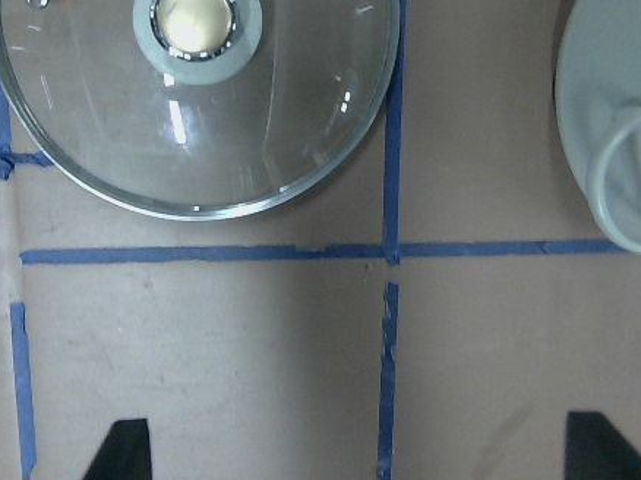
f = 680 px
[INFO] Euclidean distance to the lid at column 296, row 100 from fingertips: 11.1 inches.
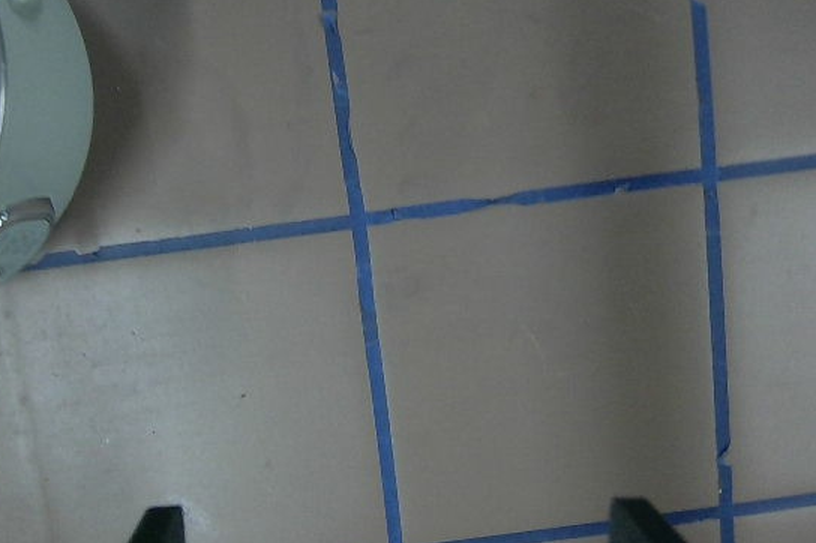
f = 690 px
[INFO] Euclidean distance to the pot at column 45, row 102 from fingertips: 11.8 inches.
